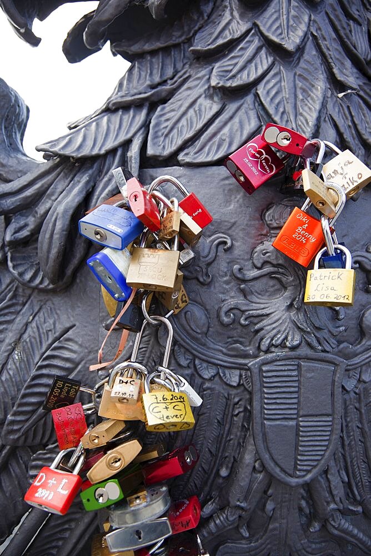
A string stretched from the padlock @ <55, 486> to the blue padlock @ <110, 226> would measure 8.3 inches.
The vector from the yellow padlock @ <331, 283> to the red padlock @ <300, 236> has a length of 2.1 inches.
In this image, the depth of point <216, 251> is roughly 27.2 inches.
